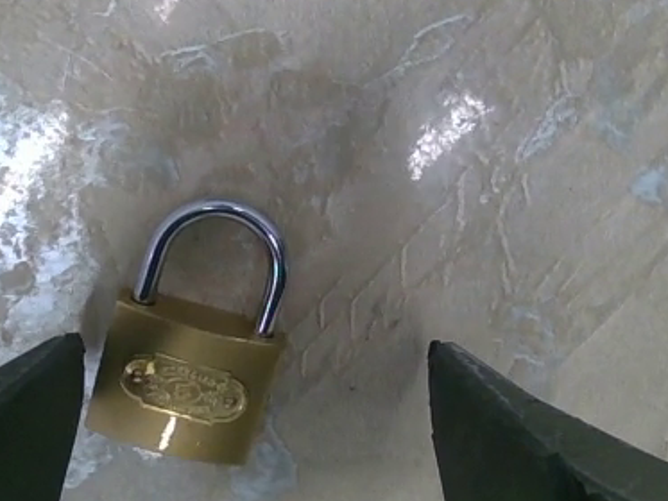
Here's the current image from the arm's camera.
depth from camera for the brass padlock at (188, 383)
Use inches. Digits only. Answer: 5.8
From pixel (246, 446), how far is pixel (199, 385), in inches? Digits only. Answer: 0.7
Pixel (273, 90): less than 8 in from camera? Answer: Yes.
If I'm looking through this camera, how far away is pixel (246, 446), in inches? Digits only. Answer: 6.1
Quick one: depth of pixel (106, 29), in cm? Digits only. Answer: 13.4
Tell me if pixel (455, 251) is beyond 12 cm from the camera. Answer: Yes.
